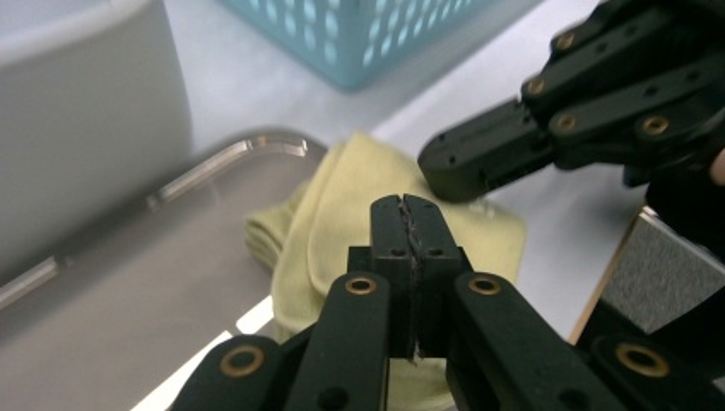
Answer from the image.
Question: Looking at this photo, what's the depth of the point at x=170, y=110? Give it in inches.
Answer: It's roughly 5.5 in from the lens.

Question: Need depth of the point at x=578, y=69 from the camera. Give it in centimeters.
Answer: Estimated at 12.1 cm.

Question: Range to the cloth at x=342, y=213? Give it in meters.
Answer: It's roughly 0.115 m from the lens.

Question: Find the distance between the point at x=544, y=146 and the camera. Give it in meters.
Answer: 0.119 m or so.

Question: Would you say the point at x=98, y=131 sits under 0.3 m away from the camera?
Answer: yes

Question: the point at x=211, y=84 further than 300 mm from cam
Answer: no

